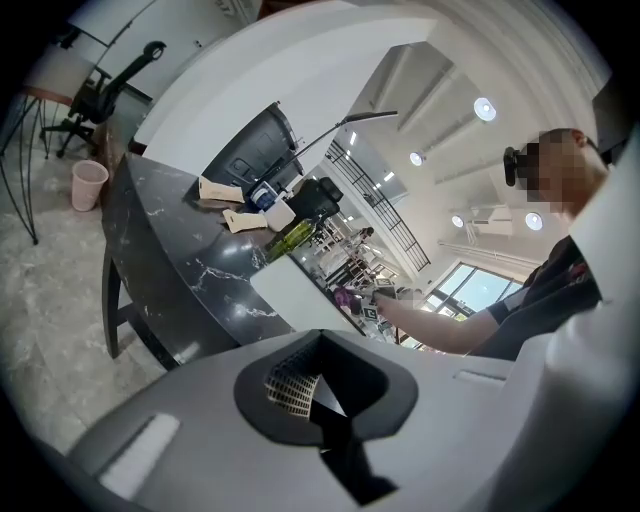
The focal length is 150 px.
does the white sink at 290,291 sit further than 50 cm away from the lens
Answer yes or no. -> No
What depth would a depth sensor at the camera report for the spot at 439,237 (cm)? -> 521 cm
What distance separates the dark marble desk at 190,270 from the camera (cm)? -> 13 cm
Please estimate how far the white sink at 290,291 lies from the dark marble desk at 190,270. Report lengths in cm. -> 21 cm
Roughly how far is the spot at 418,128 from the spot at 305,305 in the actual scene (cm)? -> 604 cm
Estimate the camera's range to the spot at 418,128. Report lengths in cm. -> 339 cm
